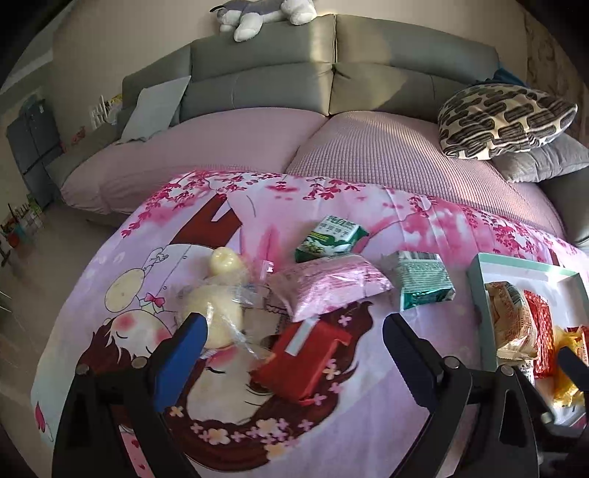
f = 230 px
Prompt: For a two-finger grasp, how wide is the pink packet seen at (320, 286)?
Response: 1.8 inches

